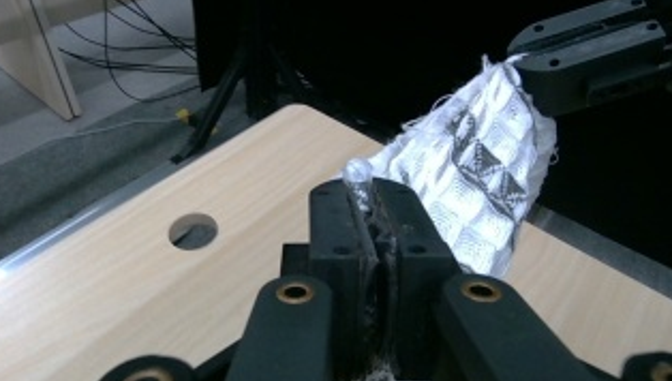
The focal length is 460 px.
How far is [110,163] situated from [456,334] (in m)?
1.588

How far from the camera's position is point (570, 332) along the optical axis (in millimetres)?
418

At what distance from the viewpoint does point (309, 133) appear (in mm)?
590

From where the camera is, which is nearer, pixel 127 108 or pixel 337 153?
pixel 337 153

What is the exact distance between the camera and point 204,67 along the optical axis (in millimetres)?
1505

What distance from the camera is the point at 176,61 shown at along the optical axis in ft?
6.335

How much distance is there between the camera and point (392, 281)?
80mm

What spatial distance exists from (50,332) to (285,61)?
1200 millimetres

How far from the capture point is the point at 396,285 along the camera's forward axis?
0.258 feet

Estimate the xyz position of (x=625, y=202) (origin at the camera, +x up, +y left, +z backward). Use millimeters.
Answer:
(-24, -618, -1007)

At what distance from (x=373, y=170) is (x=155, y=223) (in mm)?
398

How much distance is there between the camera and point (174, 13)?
2216mm

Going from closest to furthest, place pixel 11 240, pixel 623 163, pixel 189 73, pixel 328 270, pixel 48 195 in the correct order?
pixel 328 270 < pixel 623 163 < pixel 11 240 < pixel 48 195 < pixel 189 73

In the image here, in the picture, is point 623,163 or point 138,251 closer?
point 138,251

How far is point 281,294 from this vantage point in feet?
0.233

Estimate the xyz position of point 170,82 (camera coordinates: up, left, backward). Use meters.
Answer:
(0.432, 0.661, -1.812)

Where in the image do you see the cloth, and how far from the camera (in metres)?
[465,174], 0.110 metres

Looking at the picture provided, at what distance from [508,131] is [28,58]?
1.838 m
